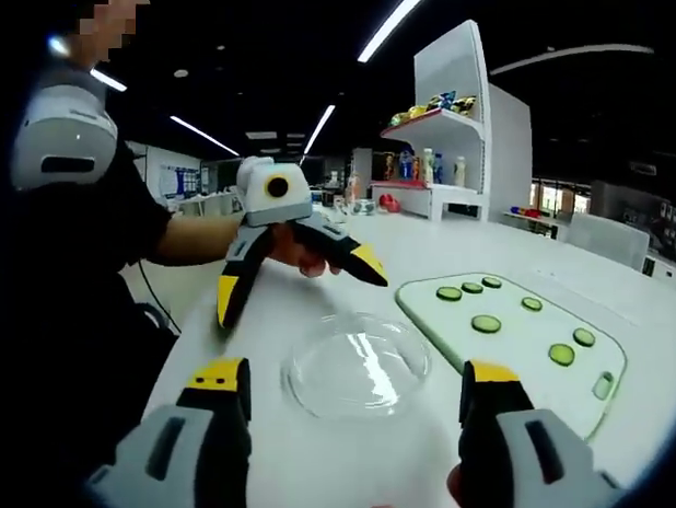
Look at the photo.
Q1. Compute the depth of the point at x=426, y=410 in camera coordinates.
A1. 11.8 centimetres

Q2. Which is closer to the camera if you compare the point at x=453, y=223 and the point at x=544, y=261?
A2. The point at x=544, y=261

Q3. Taking depth into account, what's the distance between the point at x=544, y=261 and the point at x=520, y=191?
A3. 288.5 centimetres

Q4. What distance is the point at x=309, y=413 from the camera at?
A4. 12.2 centimetres

Q5. What's the range from the camera to the point at x=520, y=191?
A5. 233.2 centimetres

Q6. Is the point at x=344, y=307 set back farther from the camera than the point at x=507, y=172? Yes or no?
A6. No

Q7. Let me check the distance from the point at x=426, y=410 to the point at x=344, y=307.
A7. 15.5 centimetres

